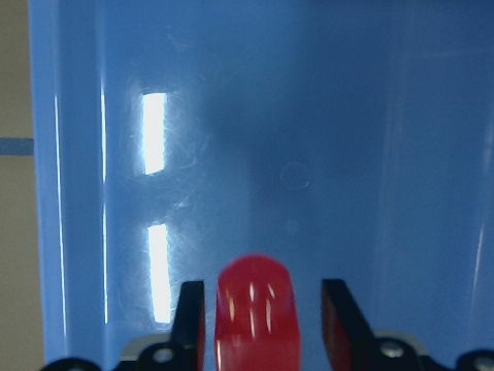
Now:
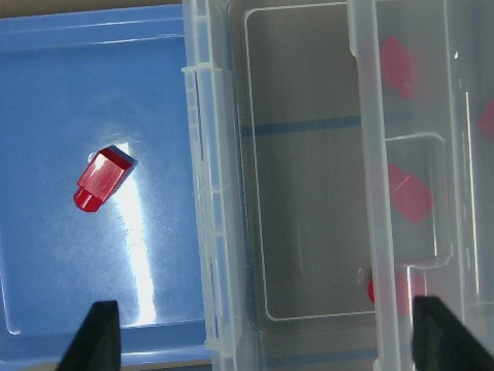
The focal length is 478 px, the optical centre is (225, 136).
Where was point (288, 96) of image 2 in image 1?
out of view
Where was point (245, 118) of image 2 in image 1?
out of view
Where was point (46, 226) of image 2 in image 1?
[193, 279]
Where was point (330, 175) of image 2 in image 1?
out of view
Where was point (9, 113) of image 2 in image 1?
[154, 77]
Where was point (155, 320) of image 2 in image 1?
out of view
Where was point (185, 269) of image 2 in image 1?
hidden
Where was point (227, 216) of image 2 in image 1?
out of view
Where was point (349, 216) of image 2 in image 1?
out of view
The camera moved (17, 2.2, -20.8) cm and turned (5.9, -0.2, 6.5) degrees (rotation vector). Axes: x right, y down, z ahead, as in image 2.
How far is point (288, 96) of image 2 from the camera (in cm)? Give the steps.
Same point in image 1: out of view, so can't triangulate
Estimated depth ≈ 46.1 cm
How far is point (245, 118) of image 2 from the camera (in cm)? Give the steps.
Same point in image 1: out of view, so can't triangulate
Estimated depth ≈ 46.2 cm
